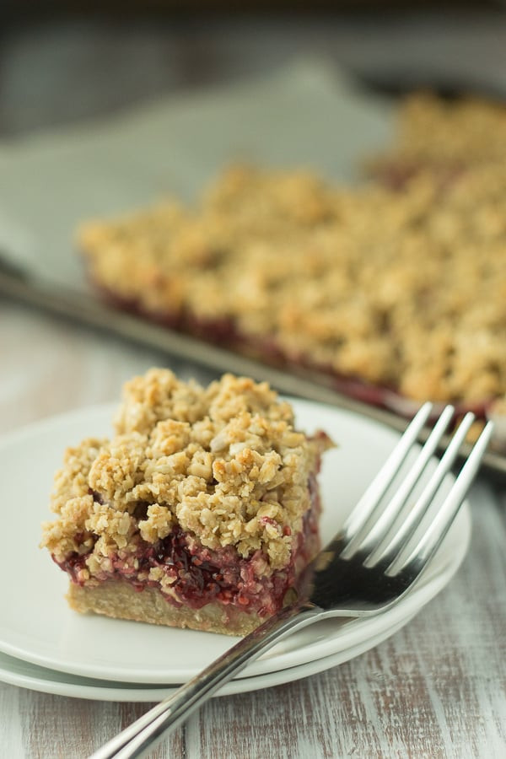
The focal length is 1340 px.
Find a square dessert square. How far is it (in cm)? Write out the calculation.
Position in the image: (188, 506)
Edge pixels: (67, 572), (322, 433)
Size in pixels = sqrt((322 - 67)^2 + (572 - 433)^2) = 290 px
Actual size ≈ 6.5 cm
Depth = focal length * actual size / size in pixels = 1340 * 6.5 / 290 = 30.0 cm
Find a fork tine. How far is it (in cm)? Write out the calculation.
Position in the image: (422, 502)
Edge pixels: (382, 562), (473, 414)
Size in pixels = sqrt((473 - 382)^2 + (562 - 414)^2) = 174 px
Actual size ≈ 4.1 cm
Depth = focal length * actual size / size in pixels = 1340 * 4.1 / 174 = 31.6 cm
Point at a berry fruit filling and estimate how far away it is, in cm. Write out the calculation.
Position in the image: (207, 568)
Edge pixels: (70, 576), (313, 556)
Size in pixels = sqrt((313 - 70)^2 + (576 - 556)^2) = 244 px
Actual size ≈ 5.4 cm
Depth = focal length * actual size / size in pixels = 1340 * 5.4 / 244 = 29.7 cm
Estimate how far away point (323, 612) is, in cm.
29.2
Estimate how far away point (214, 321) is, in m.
0.455
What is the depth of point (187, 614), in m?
0.302
